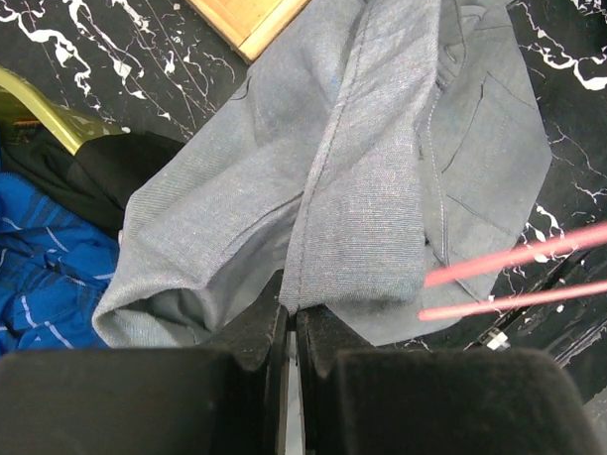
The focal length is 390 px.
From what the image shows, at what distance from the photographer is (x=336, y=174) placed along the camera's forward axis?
11.6cm

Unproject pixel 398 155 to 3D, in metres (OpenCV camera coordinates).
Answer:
(0.027, -0.021, 0.111)

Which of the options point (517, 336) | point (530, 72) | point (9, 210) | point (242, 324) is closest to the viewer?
point (242, 324)

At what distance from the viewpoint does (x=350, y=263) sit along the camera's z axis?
4.18 inches

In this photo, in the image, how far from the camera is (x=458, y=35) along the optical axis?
1.009ft

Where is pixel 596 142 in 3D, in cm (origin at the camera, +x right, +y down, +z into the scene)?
(27.9, -8.1, 37.0)

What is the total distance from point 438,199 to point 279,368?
26.6cm

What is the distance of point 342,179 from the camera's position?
0.113 meters

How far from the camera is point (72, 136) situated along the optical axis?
0.219 m

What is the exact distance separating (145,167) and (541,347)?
1.357 feet

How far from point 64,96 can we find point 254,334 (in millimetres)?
405

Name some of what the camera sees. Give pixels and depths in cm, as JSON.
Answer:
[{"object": "shirt", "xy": [364, 168], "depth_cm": 11.2}, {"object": "blue garment", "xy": [37, 276], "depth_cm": 30.2}]

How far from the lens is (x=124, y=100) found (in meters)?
0.381

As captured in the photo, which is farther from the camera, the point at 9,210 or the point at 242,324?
the point at 9,210

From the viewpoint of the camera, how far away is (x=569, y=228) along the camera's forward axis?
0.382m

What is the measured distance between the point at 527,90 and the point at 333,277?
33.0cm

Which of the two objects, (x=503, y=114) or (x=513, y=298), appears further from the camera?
(x=513, y=298)

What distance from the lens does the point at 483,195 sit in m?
0.334
